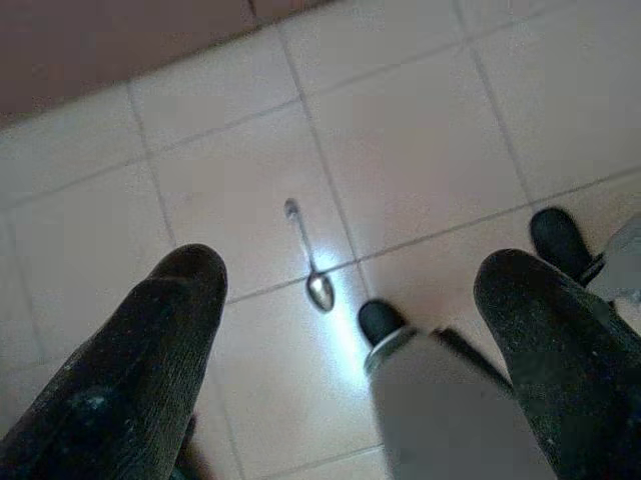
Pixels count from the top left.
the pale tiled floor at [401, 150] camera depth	656 millimetres
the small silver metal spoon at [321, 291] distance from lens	665 millimetres
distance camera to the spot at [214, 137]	687 millimetres
